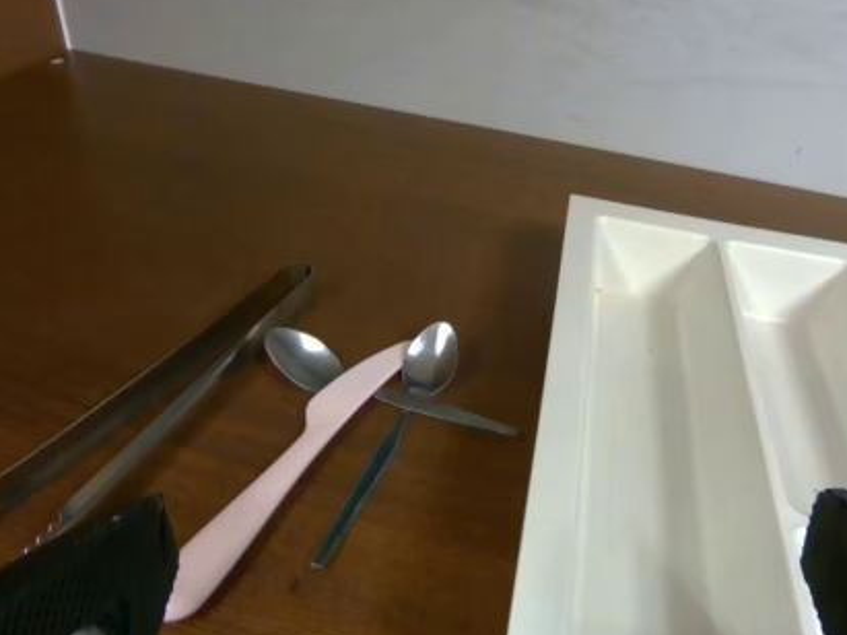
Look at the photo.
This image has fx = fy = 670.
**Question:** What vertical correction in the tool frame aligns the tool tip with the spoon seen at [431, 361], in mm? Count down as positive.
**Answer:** 104

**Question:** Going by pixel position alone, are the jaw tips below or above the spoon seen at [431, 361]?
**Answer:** below

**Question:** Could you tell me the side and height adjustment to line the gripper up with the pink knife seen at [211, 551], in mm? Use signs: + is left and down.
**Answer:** 106, 125

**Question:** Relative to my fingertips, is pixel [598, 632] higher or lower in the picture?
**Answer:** lower

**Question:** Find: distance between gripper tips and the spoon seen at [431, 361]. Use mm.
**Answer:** 237

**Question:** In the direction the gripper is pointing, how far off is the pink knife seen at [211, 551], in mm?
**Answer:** 111

